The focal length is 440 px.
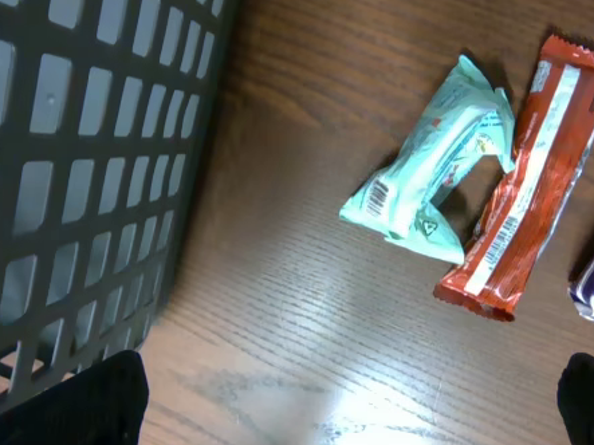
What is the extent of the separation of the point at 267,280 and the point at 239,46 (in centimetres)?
16.6

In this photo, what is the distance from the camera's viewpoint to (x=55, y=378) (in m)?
0.211

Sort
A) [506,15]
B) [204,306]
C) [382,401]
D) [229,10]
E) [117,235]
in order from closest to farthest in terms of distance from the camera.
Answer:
[117,235]
[506,15]
[229,10]
[382,401]
[204,306]

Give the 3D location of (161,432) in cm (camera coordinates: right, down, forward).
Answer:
(-10.9, 17.1, 36.8)

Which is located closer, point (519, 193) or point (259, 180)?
point (519, 193)

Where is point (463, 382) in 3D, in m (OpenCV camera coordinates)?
(0.118, 0.114, 0.295)

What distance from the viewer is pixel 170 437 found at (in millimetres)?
366

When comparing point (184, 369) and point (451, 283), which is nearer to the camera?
point (451, 283)

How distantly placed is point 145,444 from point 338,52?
343mm

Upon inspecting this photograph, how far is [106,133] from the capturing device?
0.617 ft

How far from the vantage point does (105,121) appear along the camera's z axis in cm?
18.4

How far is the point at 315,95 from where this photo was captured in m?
0.296

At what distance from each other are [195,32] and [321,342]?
0.713ft

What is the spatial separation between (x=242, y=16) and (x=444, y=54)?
0.456ft

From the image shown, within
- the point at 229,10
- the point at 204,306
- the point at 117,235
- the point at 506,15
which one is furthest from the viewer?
the point at 204,306

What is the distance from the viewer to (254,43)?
0.994 feet

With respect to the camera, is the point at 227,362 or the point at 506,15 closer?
the point at 506,15

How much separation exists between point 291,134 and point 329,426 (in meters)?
0.218

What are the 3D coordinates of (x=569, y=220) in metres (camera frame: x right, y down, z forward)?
(0.176, -0.001, 0.262)

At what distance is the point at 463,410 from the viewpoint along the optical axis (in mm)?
298

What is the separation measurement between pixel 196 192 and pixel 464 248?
0.193 metres

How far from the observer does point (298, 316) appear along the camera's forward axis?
0.322 meters

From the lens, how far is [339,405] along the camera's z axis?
32.2 centimetres
